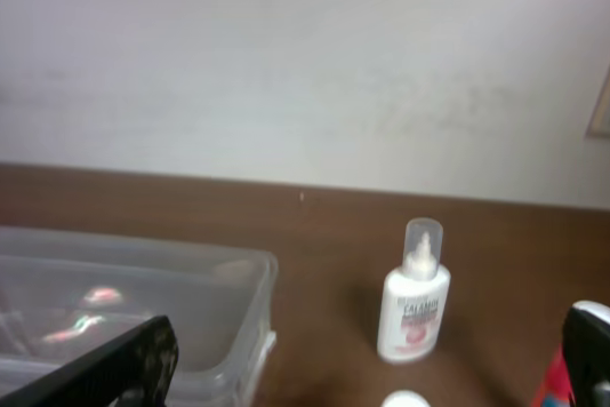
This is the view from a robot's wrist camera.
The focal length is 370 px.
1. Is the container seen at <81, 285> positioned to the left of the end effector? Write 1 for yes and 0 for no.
1
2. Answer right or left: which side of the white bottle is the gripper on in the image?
Left.
